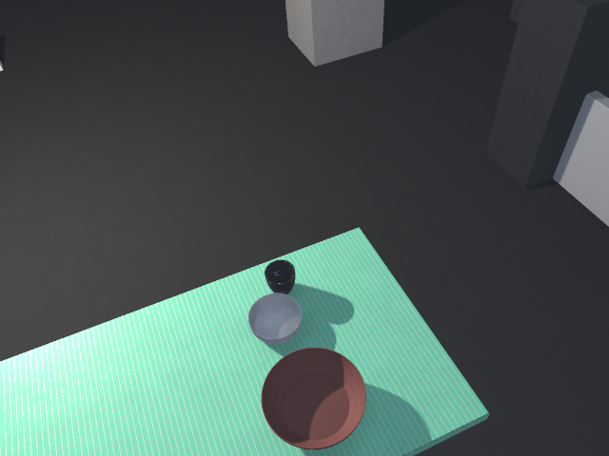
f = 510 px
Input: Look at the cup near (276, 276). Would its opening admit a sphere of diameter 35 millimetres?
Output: Yes
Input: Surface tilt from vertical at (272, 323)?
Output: 90°
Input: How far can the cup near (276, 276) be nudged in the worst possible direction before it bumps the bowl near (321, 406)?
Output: 161 millimetres
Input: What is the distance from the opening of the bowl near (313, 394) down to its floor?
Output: 47 millimetres
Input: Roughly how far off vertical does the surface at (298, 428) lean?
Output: 89°
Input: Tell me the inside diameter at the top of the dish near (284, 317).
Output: 114 millimetres
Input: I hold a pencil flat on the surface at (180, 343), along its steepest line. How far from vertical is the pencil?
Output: 90°
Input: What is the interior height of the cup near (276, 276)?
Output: 62 millimetres
